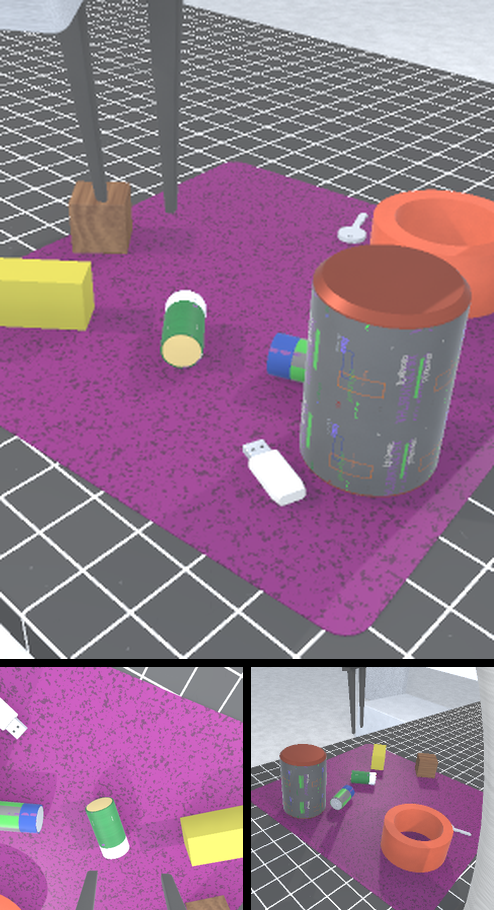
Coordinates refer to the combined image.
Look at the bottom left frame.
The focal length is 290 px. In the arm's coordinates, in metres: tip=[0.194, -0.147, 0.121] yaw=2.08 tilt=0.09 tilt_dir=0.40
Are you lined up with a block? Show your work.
Block: at (225, 834)
Where the gripper would land: (127, 795)
Offset right in the image ≈ 0.080 m
Offset up in the image ≈ -0.014 m
Image right, in the arm's axes = (cos(yaw), sin(yaw)) = (cos(2.08), sin(2.08)) = (-0.487, 0.873)
Image up, in the arm's axes = (-sin(yaw), cos(yaw)) = (-0.873, -0.487)
Move = offset right × image right + offset up × image up = 0.080 × (-0.487, 0.873) + (-0.014) × (-0.873, -0.487) = (-0.027, 0.077) m
Target = tip + move = (0.194, -0.147) + (-0.027, 0.077) = (0.167, -0.070) m
Distance to move = √((-0.027)² + 0.077²) = 0.082 m
Lined up (within 0.02 m)? 0.082 ≥ 0.02, so no
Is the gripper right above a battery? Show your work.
Battery: at (107, 827)
Where the gripper would land: (127, 795)
Offset right in the image ≈ -0.015 m
Offset up in the image ≈ -0.018 m
Image right, in the arm's axes = (cos(yaw), sin(yaw)) = (cos(2.08), sin(2.08)) = (-0.487, 0.873)
Image up, in the arm's axes = (-sin(yaw), cos(yaw)) = (-0.873, -0.487)
Move = offset right × image right + offset up × image up = -0.015 × (-0.487, 0.873) + (-0.018) × (-0.873, -0.487) = (0.023, -0.004) m
Target = tip + move = (0.194, -0.147) + (0.023, -0.004) = (0.217, -0.151) m
Distance to move = √(0.023² + (-0.004)²) = 0.023 m
Lined up (within 0.02 m)? 0.023 ≥ 0.02, so no
